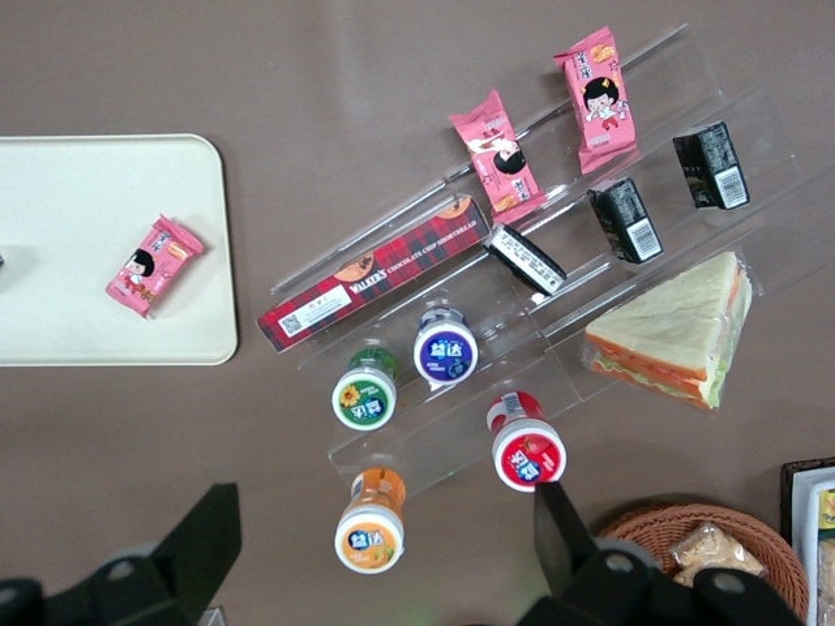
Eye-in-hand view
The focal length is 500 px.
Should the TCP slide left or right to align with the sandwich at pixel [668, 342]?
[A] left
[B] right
B
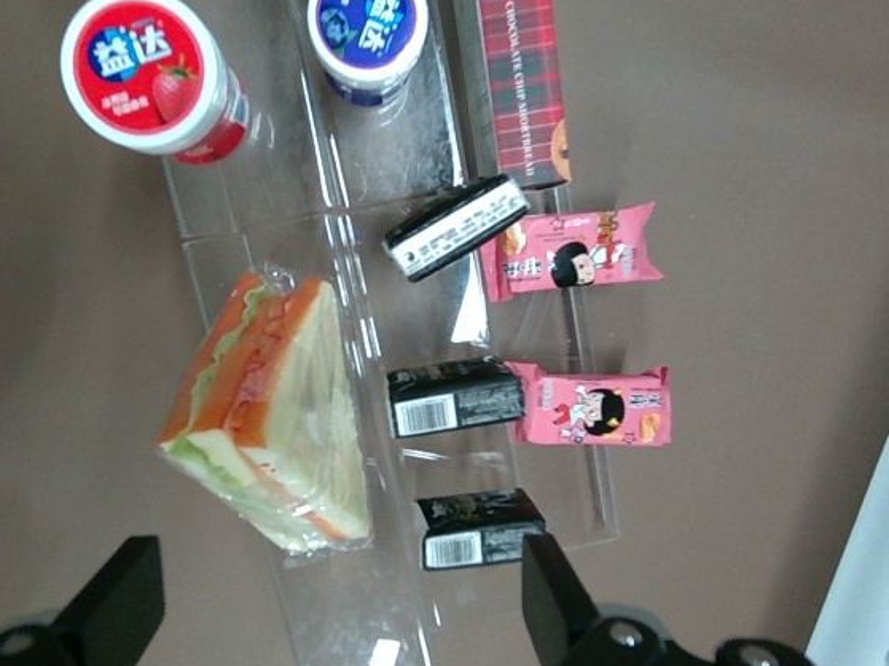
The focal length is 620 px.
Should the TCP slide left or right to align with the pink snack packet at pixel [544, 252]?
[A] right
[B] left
A
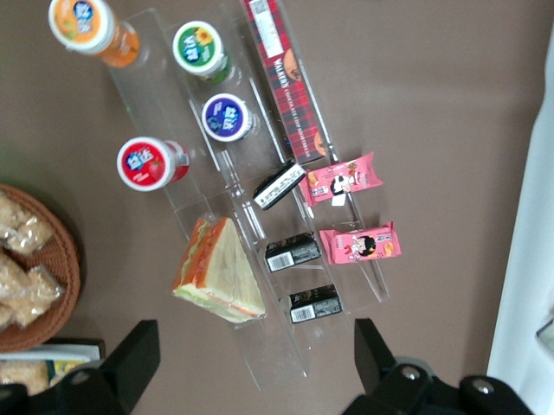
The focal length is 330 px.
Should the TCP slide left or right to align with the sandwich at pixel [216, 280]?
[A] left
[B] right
A
